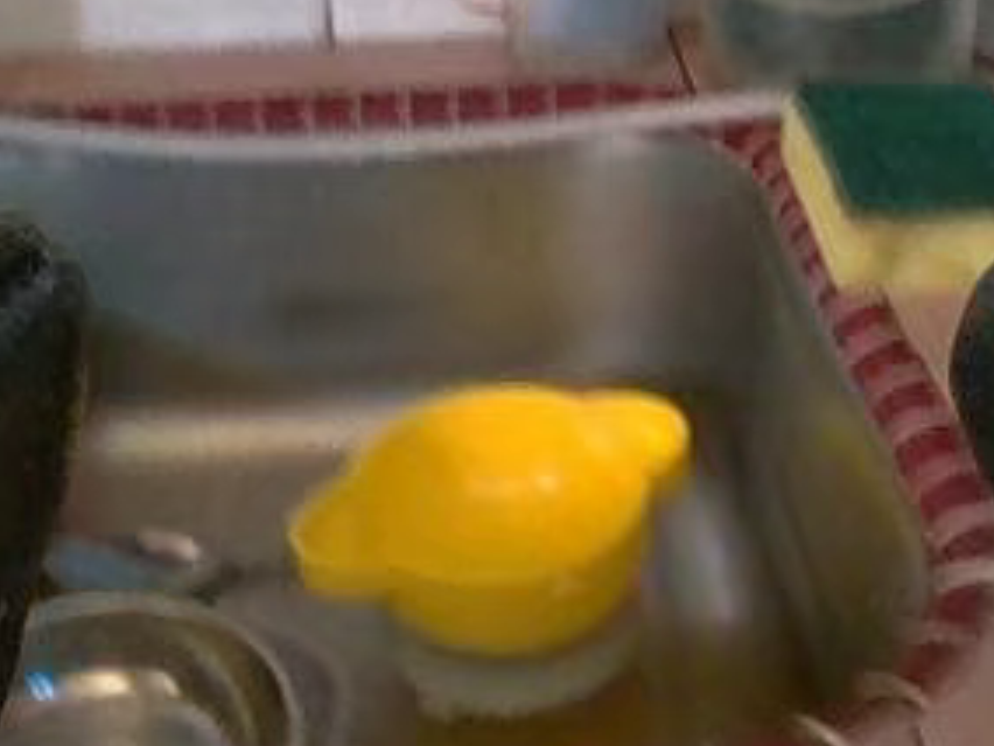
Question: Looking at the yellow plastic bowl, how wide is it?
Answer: 12.0 cm.

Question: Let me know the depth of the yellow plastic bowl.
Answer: 50.1 cm.

